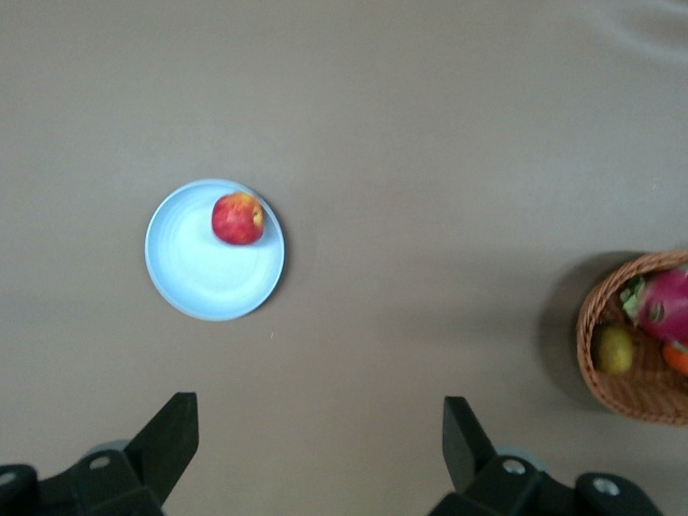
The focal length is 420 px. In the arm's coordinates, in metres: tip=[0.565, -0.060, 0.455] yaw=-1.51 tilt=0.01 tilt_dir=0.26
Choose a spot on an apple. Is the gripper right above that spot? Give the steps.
Apple: pixel (238, 212)
Where the gripper would land: (341, 280)
Offset right in the image ≈ -0.130 m
Offset up in the image ≈ 0.100 m
Image right, in the arm's axes = (cos(yaw), sin(yaw)) = (cos(-1.51), sin(-1.51)) = (0.061, -0.998)
Image up, in the arm's axes = (-sin(yaw), cos(yaw)) = (0.998, 0.061)
Move = offset right × image right + offset up × image up = -0.130 × (0.061, -0.998) + 0.100 × (0.998, 0.061) = (0.092, 0.136) m
Target = tip + move = (0.565, -0.060) + (0.092, 0.136) = (0.657, 0.076) m
Length of the move = √(0.092² + 0.136²) = 0.164 m
Lined up (within 0.02 m)? 0.164 ≥ 0.02, so no
